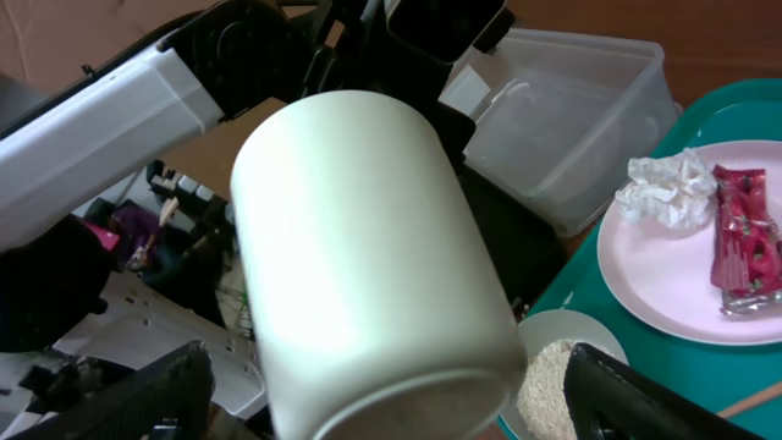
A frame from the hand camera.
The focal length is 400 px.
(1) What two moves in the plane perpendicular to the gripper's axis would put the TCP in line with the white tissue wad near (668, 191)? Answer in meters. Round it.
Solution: It's 0.24 meters to the right and 0.05 meters down.
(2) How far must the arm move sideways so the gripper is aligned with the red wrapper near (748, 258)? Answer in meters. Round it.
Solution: 0.27 meters to the right, more or less.
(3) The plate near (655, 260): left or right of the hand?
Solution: That's right.
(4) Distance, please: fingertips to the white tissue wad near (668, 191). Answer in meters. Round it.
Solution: I'd put it at 0.36 meters.
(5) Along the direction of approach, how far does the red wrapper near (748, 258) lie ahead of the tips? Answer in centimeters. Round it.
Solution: 18 centimeters in the pointing direction.
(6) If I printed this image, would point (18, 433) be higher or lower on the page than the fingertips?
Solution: In the image, point (18, 433) appears lower than the fingertips.
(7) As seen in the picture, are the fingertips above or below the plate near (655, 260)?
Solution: In the picture, the fingertips are below the plate near (655, 260).
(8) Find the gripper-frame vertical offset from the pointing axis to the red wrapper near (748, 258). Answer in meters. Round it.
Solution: In the tool frame, the vertical correction needed to align with the red wrapper near (748, 258) is 0.08 meters down.
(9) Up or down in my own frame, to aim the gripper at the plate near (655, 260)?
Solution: In the gripper frame, pointing straight at the plate near (655, 260) requires the gripper to move down.
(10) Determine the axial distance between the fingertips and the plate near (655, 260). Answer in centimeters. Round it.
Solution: 24 centimeters or so.
